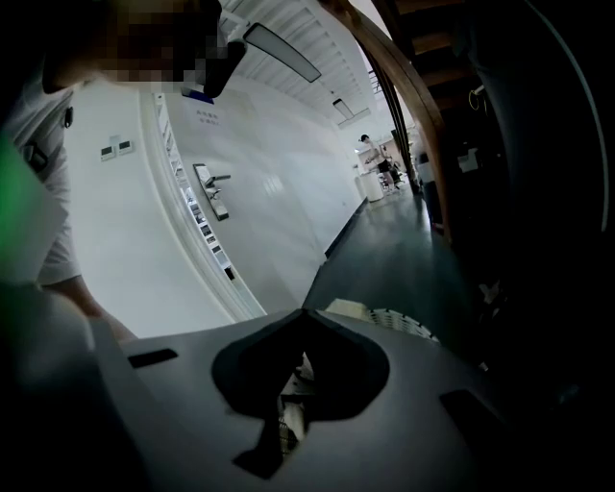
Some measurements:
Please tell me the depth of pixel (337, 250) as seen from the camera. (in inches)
Close to 68.5 inches.
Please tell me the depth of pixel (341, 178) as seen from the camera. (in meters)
About 2.547 meters.
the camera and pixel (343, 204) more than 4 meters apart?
no
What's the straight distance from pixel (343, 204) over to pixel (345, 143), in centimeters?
approx 249.3 centimeters
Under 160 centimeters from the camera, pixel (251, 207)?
yes
